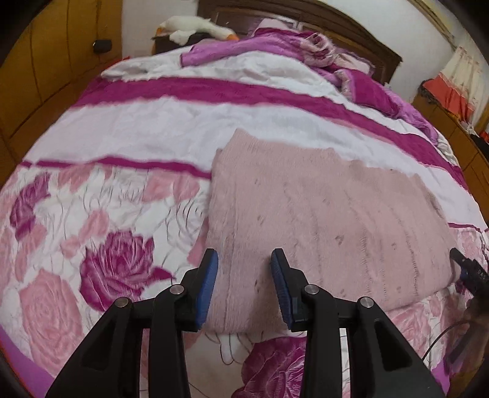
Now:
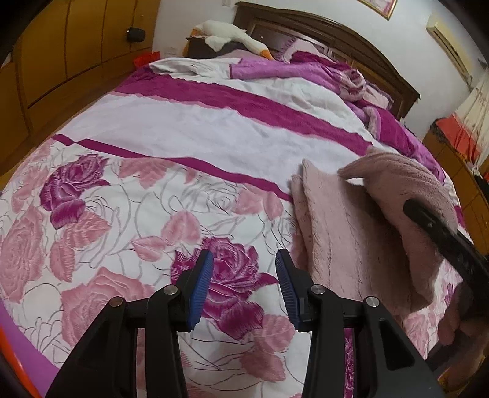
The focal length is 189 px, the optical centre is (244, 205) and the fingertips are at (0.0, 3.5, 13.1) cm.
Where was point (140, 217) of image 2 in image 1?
[68, 220]
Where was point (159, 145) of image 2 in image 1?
[90, 150]
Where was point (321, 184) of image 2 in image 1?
[252, 153]
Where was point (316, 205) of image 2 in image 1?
[222, 180]
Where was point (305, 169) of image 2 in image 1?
[231, 139]
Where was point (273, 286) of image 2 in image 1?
[165, 281]
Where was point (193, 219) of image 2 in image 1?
[105, 216]
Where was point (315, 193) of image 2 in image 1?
[230, 165]
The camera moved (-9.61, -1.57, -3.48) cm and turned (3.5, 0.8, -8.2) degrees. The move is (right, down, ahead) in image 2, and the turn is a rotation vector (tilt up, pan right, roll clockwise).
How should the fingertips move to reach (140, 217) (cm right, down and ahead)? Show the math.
In image 1: (68, 220)
Lens distortion: too large to triangulate
Depth by eye ≈ 17.1 cm
Right of the camera ≈ -10.6 cm
Down from the camera ≈ 1.2 cm
From the fingertips = (right, down, depth) - fingertips = (-10.6, 1.2, 17.1) - (0.0, 3.5, 13.1) = (-10.6, -2.3, 4.0) cm
If I closed now, would that point be between the fingertips? no
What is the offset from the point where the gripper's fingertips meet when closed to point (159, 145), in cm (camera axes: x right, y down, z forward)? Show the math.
In image 1: (90, 150)
Lens distortion: too large to triangulate
Depth by eye ≈ 23.1 cm
Right of the camera ≈ -11.6 cm
Down from the camera ≈ -8.3 cm
From the fingertips = (right, down, depth) - fingertips = (-11.6, -8.3, 23.1) - (0.0, 3.5, 13.1) = (-11.6, -11.8, 10.0) cm
If I closed now, would that point be between the fingertips? no
